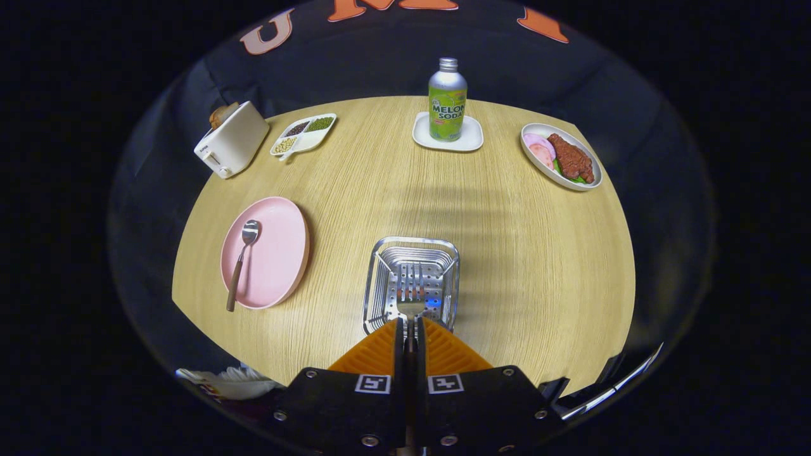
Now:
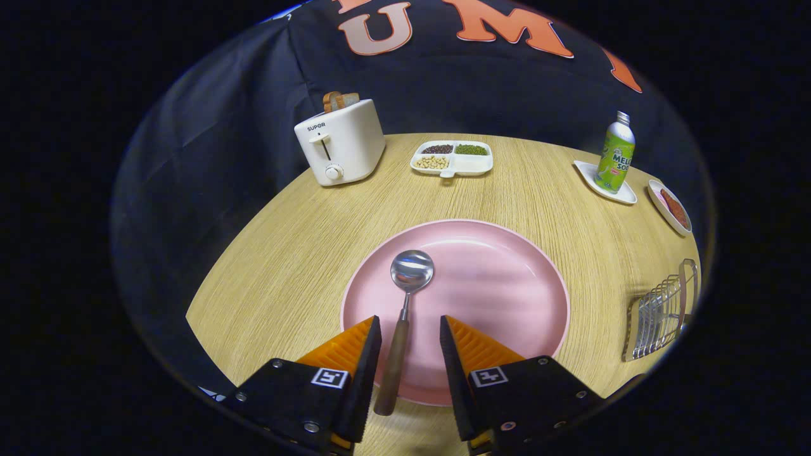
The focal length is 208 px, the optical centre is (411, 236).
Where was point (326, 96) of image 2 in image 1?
[213, 114]
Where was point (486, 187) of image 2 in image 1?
[313, 158]
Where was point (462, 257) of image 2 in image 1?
[273, 221]
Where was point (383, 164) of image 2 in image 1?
[261, 150]
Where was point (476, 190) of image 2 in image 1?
[305, 164]
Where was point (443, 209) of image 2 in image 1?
[278, 186]
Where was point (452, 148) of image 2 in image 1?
[306, 126]
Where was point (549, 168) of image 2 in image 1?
[384, 126]
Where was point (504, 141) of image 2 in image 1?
[365, 103]
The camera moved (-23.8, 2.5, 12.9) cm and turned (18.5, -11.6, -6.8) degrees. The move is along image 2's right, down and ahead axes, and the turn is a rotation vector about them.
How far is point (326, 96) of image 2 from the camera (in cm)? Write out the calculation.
Same point in image 1: (213, 114)
Lens distortion: too large to triangulate
Estimated depth: about 31.3 cm
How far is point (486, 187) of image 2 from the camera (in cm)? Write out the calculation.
Same point in image 1: (313, 158)
Lens distortion: too large to triangulate
Estimated depth: about 32.8 cm
